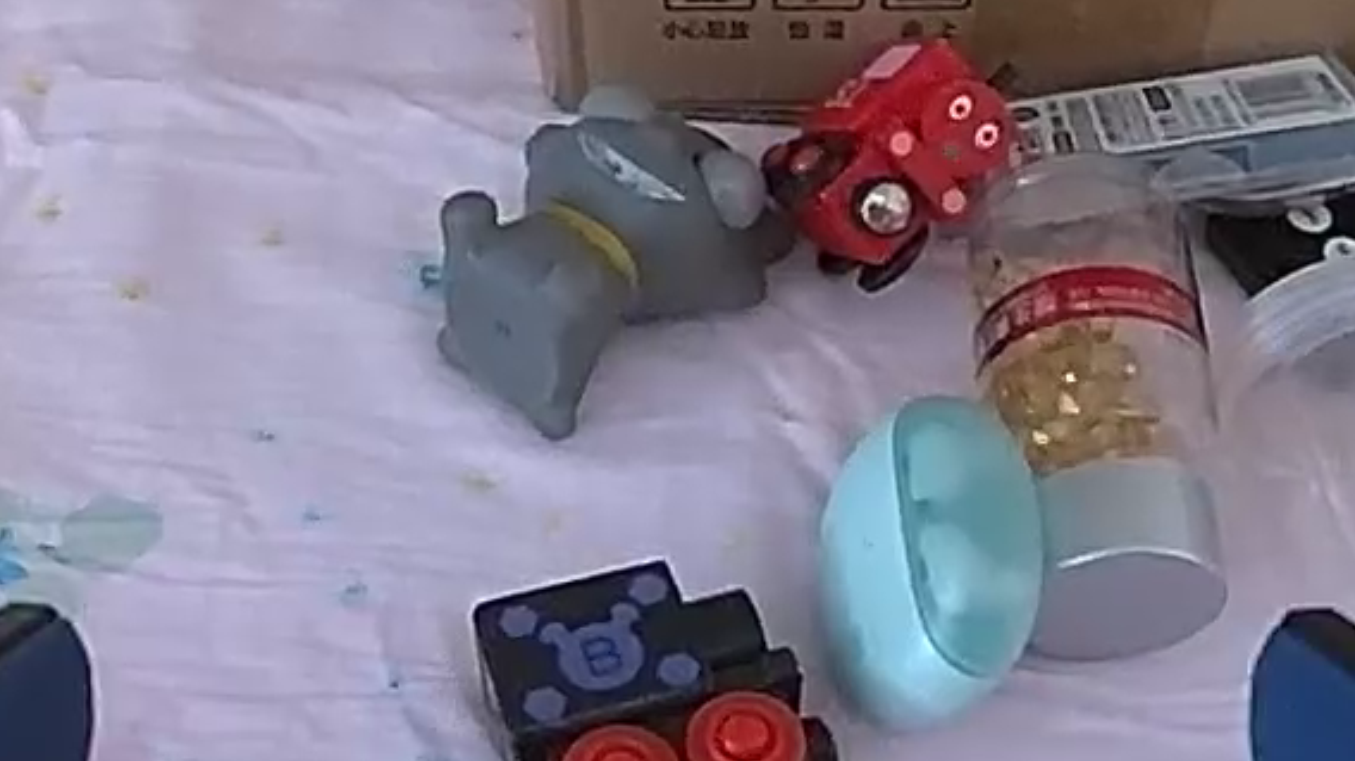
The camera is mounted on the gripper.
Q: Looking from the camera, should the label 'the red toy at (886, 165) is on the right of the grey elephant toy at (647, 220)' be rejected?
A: no
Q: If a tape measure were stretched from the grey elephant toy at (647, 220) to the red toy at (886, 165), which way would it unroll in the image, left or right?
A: right
